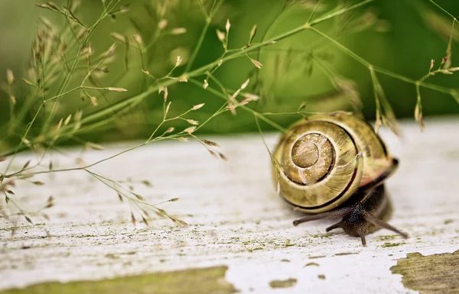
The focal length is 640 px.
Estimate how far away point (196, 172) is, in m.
0.136
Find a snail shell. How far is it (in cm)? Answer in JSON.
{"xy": [328, 160], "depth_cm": 10.8}
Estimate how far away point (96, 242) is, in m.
0.103
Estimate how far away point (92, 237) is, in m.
0.105
